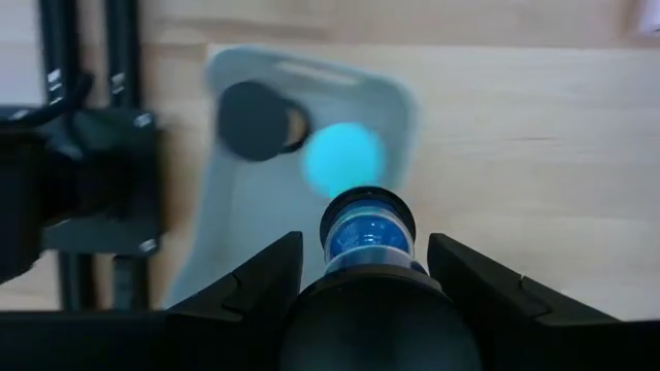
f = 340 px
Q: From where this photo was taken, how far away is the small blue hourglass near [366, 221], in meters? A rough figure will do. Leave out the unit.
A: 0.11
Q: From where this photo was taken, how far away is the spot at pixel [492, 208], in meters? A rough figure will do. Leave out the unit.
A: 0.29
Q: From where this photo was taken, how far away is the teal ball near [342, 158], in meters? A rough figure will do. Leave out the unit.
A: 0.19
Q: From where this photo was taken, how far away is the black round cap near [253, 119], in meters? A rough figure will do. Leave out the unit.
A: 0.19
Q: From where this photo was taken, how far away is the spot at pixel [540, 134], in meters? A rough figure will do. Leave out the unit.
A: 0.28
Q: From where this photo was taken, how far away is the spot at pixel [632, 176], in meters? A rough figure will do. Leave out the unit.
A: 0.28
